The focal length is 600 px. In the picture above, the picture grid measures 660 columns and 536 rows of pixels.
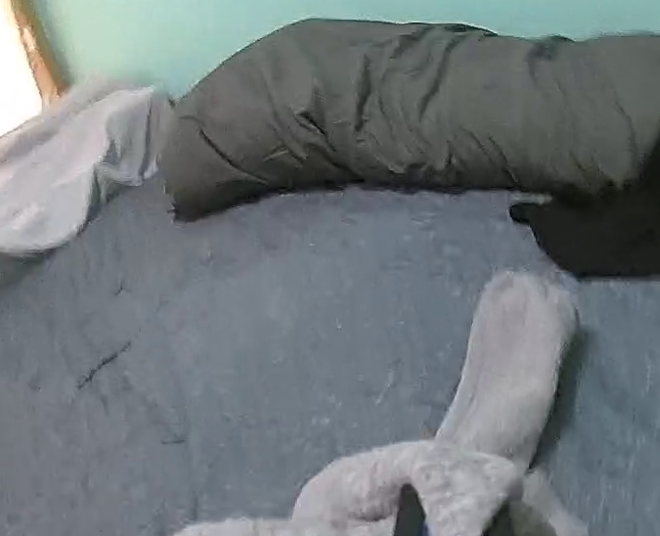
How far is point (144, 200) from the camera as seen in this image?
1.169 m

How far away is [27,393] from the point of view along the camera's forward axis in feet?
2.404

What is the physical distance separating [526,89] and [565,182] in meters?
0.144

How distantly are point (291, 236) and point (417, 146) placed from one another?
0.717 feet

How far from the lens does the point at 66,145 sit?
4.305ft

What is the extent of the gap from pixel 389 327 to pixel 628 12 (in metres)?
0.708

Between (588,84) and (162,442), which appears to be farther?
(588,84)

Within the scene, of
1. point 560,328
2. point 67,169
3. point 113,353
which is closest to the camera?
point 560,328

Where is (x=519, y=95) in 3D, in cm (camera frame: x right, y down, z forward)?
(24.8, -24.2, 77.0)

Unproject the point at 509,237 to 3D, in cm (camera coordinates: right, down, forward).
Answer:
(21.8, -4.0, 71.3)

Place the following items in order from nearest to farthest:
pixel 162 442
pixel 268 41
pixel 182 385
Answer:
pixel 162 442 < pixel 182 385 < pixel 268 41

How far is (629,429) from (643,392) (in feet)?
0.158

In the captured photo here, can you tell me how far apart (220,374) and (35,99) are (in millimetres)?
1566

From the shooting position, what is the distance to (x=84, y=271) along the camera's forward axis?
0.986m

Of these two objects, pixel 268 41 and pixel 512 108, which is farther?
pixel 268 41

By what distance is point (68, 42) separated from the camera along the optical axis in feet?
5.624

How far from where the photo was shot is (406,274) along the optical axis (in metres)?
0.709

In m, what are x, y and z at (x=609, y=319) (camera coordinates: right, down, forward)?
(0.279, 0.048, 0.556)

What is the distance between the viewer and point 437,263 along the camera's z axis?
711 millimetres

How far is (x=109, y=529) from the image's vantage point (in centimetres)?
50.3

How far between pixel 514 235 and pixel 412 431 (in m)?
0.319

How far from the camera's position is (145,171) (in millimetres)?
1296

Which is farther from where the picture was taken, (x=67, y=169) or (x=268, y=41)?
(x=67, y=169)
